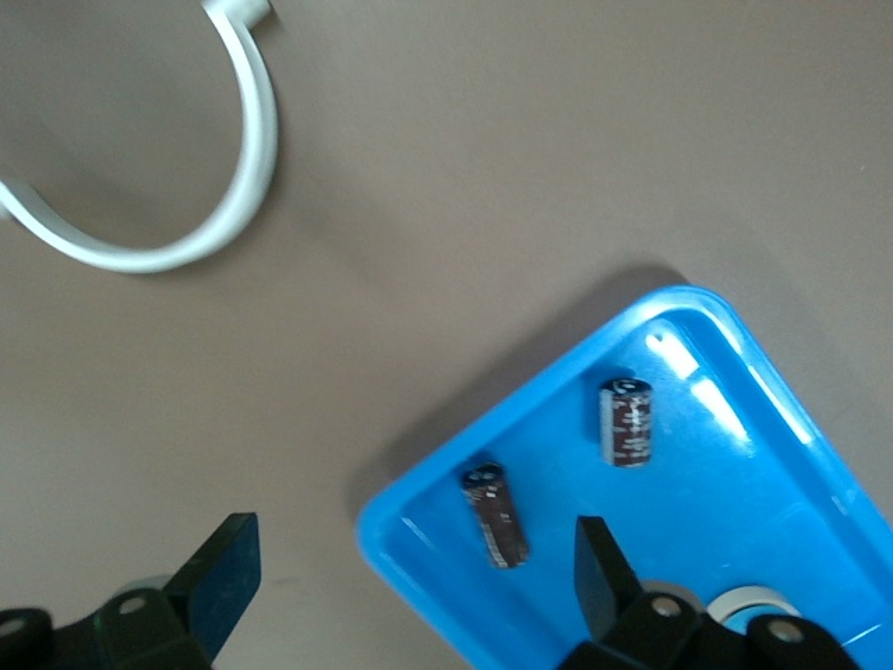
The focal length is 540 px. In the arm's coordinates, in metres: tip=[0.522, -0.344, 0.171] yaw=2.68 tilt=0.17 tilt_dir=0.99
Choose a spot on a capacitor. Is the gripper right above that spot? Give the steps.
Capacitor: at (484, 487)
Where the gripper would land: (439, 369)
Offset right in the image ≈ 0.026 m
Offset up in the image ≈ -0.066 m
Image right, in the arm's axes = (cos(yaw), sin(yaw)) = (cos(2.68), sin(2.68)) = (-0.895, 0.445)
Image up, in the arm's axes = (-sin(yaw), cos(yaw)) = (-0.445, -0.895)
Move = offset right × image right + offset up × image up = 0.026 × (-0.895, 0.445) + (-0.066) × (-0.445, -0.895) = (0.006, 0.071) m
New position = tip + move = (0.522, -0.344) + (0.006, 0.071) = (0.528, -0.273) m
Length of the move = √(0.006² + 0.071²) = 0.071 m
Lined up (within 0.02 m)? 0.071 ≥ 0.02, so no
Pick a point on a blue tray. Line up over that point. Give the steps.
Blue tray: at (745, 499)
Where the gripper would land: (439, 369)
Offset right in the image ≈ 0.198 m
Offset up in the image ≈ -0.090 m
Image right, in the arm's axes = (cos(yaw), sin(yaw)) = (cos(2.68), sin(2.68)) = (-0.895, 0.445)
Image up, in the arm's axes = (-sin(yaw), cos(yaw)) = (-0.445, -0.895)
Move = offset right × image right + offset up × image up = 0.198 × (-0.895, 0.445) + (-0.090) × (-0.445, -0.895) = (-0.137, 0.169) m
New position = tip + move = (0.522, -0.344) + (-0.137, 0.169) = (0.385, -0.175) m
Length of the move = √((-0.137)² + 0.169²) = 0.218 m
Lined up before moving (within 0.02 m)? 0.218 ≥ 0.02, so no
